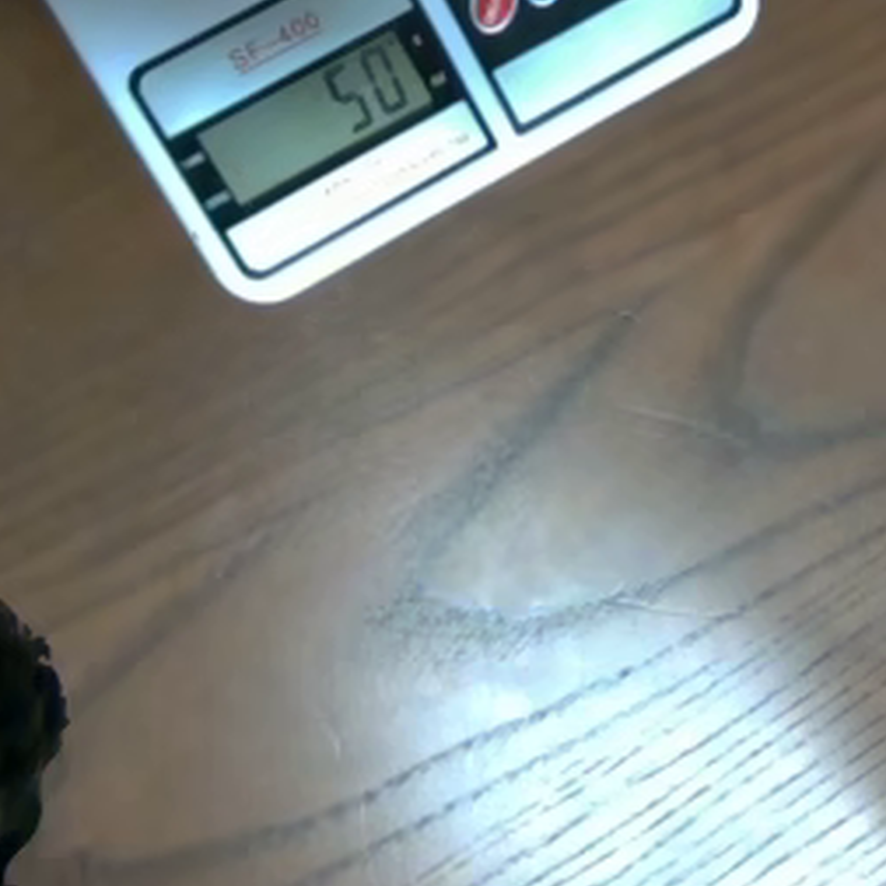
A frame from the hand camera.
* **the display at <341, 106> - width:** 0.8 inches
